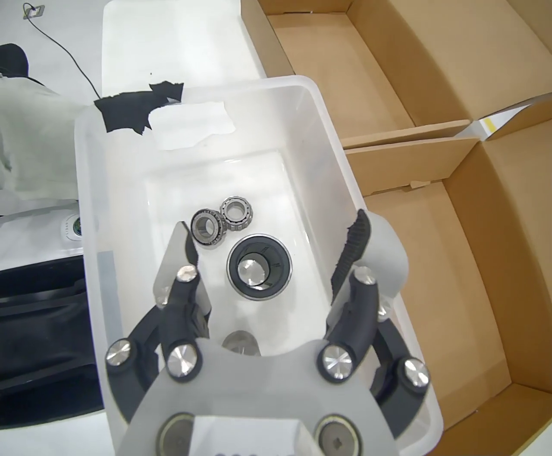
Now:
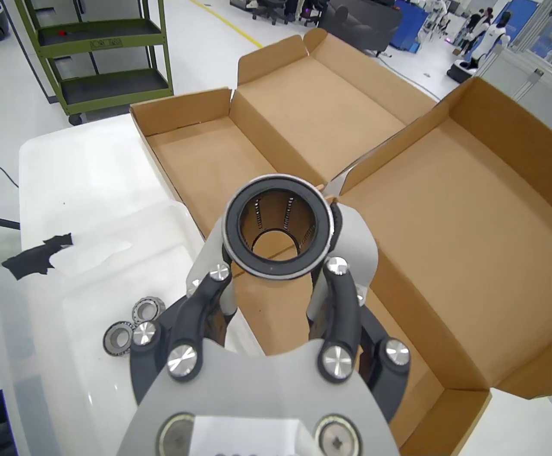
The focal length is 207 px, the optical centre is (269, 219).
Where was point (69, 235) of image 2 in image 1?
[181, 85]
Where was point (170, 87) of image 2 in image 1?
out of view
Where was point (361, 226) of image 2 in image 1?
moved
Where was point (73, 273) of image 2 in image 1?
[167, 146]
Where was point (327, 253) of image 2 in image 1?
moved
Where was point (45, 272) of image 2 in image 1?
[140, 131]
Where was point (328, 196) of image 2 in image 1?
[469, 136]
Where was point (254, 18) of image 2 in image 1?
out of view
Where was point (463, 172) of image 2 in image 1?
out of view
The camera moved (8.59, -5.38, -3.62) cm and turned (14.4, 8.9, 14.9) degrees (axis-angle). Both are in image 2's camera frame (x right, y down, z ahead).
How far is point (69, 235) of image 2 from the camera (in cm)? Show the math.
Same point in image 1: (181, 85)
Lens distortion: too large to triangulate
Estimated depth ≈ 19.5 cm
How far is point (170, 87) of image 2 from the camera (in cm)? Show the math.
Same point in image 1: out of view, so can't triangulate
Estimated depth ≈ 131.9 cm
